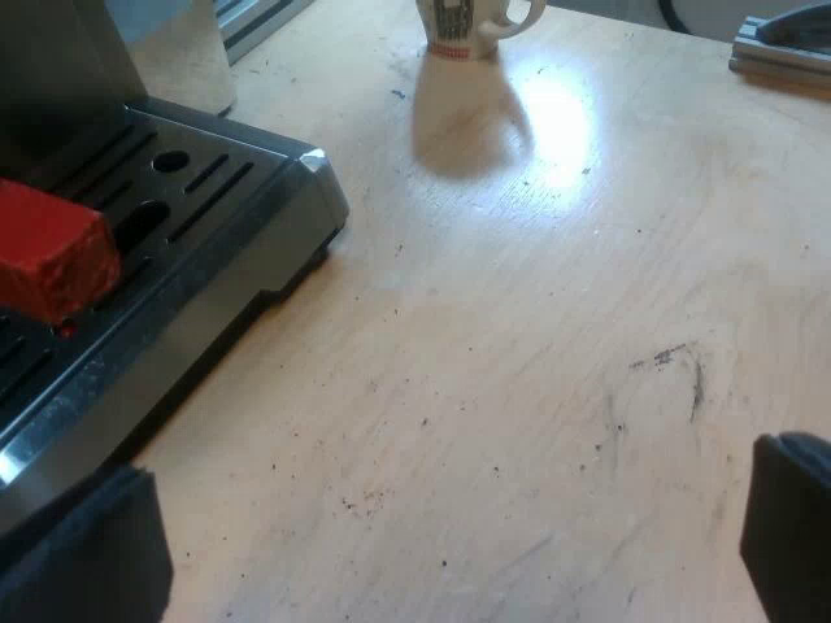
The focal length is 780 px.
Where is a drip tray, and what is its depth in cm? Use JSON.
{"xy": [223, 208], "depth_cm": 37.3}
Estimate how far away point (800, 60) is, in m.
0.51
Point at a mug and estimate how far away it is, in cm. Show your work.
Location: (465, 29)
Opposite edges: (425, 29), (526, 29)
Size in the image = 526 - 425 = 101 px
True size ≈ 7.1 cm
Depth = focal length · true size / size in the image = 780 · 7.1 / 101 = 54.8 cm
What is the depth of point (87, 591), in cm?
9.8
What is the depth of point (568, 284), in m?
0.41
